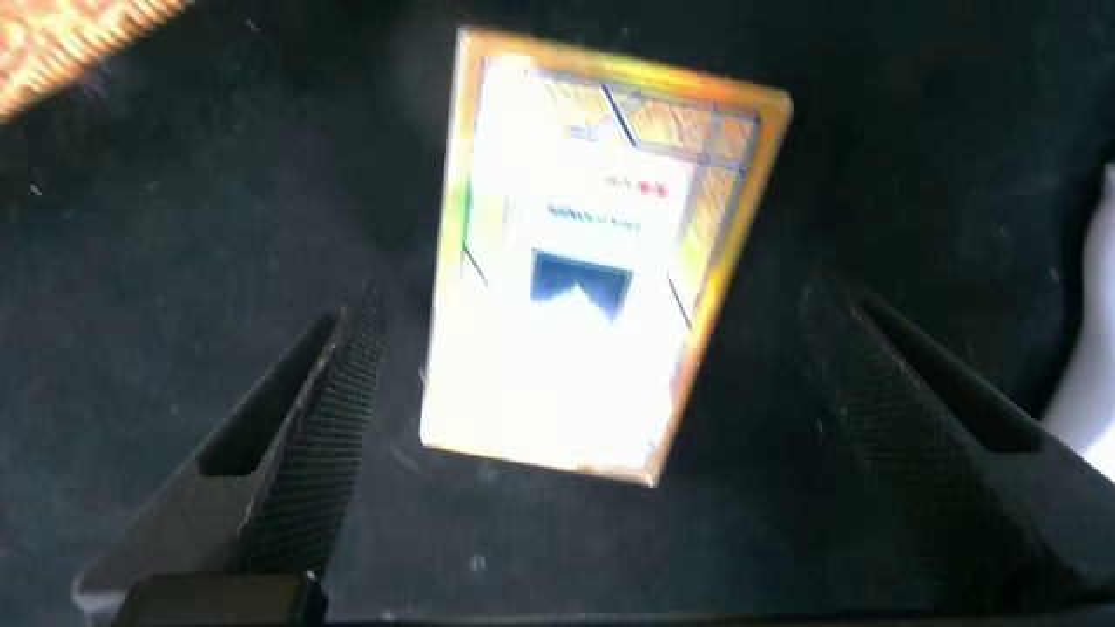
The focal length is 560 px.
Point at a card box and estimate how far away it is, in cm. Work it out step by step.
Position in the image: (593, 262)
Edge pixels: (439, 234), (724, 291)
Apparent size = √((724 − 439)² + (291 − 234)²) = 291 px
True size ≈ 6.0 cm
Distance from the camera = focal length × true size ÷ apparent size = 560 × 6.0 ÷ 291 = 11.5 cm
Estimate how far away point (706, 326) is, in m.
0.122
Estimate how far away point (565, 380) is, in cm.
13.0
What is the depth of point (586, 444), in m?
0.138
